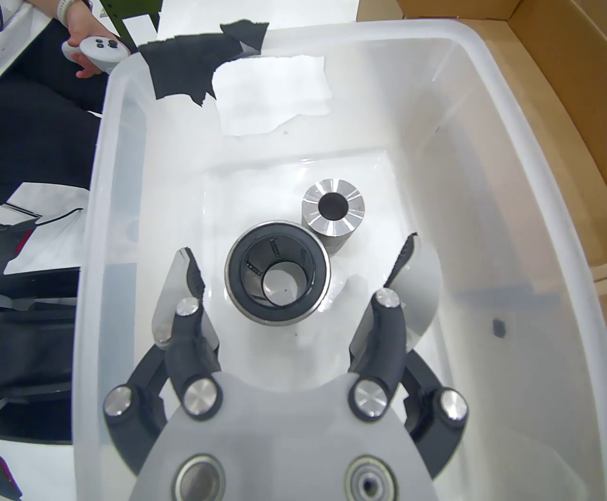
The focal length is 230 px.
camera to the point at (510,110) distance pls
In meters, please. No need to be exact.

0.10

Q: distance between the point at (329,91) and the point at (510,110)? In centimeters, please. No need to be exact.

10

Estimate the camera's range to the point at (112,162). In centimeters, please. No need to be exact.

10

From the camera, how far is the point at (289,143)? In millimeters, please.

184

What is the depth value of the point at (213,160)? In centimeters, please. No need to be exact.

19

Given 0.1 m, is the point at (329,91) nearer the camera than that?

No

